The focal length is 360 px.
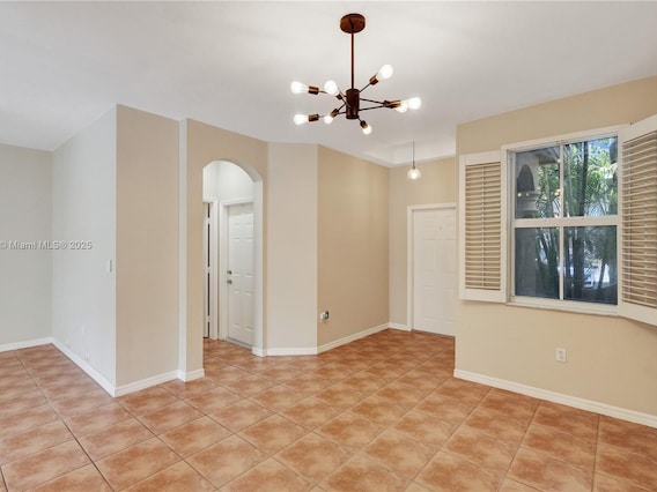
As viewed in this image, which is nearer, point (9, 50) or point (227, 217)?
point (9, 50)

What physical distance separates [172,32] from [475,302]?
3.55 meters

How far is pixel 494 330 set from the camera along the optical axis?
3.68m

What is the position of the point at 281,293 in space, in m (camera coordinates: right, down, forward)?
(-0.60, 0.61, 4.55)

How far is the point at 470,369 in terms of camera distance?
12.6ft

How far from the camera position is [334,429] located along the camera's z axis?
280cm

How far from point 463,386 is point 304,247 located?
237cm

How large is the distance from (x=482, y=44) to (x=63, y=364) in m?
5.27

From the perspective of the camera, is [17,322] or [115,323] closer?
[115,323]

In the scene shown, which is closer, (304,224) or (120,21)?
(120,21)

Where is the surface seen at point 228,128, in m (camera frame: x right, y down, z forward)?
(-1.13, -1.32, 3.99)

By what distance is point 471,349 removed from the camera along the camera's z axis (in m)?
3.84

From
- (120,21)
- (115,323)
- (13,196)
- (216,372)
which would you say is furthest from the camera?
(13,196)

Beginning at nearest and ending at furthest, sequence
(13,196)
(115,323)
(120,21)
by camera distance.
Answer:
(120,21) < (115,323) < (13,196)

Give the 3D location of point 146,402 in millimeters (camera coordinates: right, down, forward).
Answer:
(-1650, 1417, 3171)

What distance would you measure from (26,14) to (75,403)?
9.94 ft

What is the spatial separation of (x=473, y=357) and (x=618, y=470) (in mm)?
1510

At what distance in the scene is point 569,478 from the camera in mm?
2284

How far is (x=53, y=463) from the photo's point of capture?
7.49 ft

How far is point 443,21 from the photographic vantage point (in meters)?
2.16

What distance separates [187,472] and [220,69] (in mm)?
2813

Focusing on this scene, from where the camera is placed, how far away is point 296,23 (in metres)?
2.15

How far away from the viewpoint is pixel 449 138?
4.61 meters
